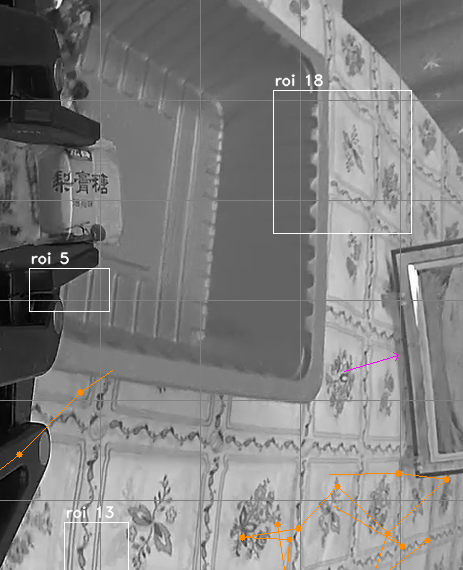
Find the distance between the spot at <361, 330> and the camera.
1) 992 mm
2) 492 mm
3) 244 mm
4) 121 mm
2
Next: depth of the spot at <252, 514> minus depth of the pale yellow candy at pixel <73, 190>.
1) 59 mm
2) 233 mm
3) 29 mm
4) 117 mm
2
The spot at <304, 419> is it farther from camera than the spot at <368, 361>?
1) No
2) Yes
1
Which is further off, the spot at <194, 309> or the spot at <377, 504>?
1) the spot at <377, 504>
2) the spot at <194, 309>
1
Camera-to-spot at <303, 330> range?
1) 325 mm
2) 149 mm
1
